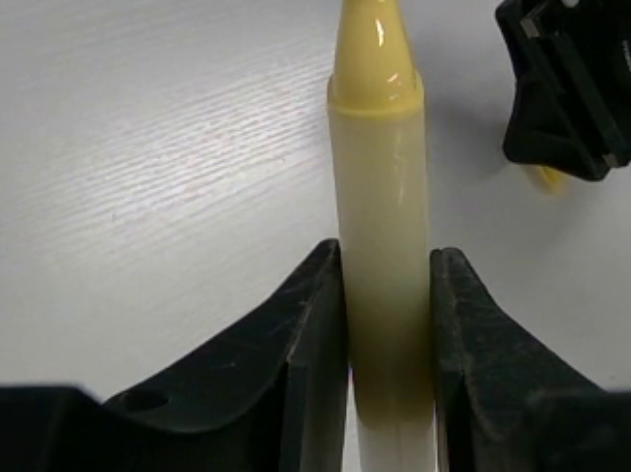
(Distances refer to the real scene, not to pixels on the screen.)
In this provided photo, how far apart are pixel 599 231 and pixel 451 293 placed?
0.35 m

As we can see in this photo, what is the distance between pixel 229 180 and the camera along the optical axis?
374 millimetres

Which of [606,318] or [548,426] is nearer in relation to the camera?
[548,426]

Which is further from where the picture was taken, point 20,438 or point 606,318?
point 606,318

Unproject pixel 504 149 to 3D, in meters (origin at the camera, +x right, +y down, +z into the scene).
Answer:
(0.105, -0.048, 0.409)

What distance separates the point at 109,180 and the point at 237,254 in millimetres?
66

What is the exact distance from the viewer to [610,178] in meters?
0.44

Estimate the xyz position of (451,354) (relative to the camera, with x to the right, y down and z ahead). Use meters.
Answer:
(0.016, 0.014, 0.091)

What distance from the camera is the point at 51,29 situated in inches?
14.56

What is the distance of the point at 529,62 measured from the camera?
0.34 meters

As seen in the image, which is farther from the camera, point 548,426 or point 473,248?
point 473,248

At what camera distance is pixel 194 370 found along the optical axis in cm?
8.6

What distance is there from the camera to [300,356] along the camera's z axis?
0.09 m

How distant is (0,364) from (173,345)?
0.220 feet

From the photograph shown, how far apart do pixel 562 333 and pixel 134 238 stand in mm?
225

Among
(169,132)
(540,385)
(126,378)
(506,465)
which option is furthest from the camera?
(169,132)

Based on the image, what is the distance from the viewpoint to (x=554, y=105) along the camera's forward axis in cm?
34.6

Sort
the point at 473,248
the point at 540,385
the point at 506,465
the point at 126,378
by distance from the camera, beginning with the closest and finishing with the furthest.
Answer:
the point at 506,465 → the point at 540,385 → the point at 126,378 → the point at 473,248

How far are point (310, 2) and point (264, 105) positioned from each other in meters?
0.07

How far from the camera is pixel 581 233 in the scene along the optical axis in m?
0.42

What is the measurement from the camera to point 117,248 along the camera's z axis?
1.156 feet

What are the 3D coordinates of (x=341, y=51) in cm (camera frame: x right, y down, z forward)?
(0.4, -2.7, 10.8)

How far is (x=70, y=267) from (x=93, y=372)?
0.151 feet
